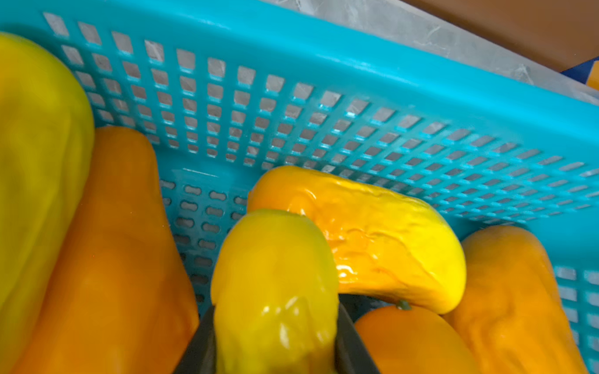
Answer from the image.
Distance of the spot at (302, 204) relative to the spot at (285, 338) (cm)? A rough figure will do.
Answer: Estimated: 7 centimetres.
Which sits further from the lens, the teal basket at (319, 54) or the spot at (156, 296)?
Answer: the spot at (156, 296)
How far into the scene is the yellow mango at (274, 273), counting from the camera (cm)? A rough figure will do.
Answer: 8 centimetres from the camera.
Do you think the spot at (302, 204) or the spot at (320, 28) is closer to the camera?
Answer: The spot at (320, 28), it seems.
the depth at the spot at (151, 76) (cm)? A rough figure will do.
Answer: The spot at (151, 76) sits about 10 centimetres away.
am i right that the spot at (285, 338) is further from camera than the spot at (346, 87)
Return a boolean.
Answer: false
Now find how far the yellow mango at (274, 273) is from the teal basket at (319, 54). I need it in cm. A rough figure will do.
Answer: Close to 6 centimetres.
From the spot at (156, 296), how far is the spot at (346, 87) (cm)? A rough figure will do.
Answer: I get 10 centimetres.
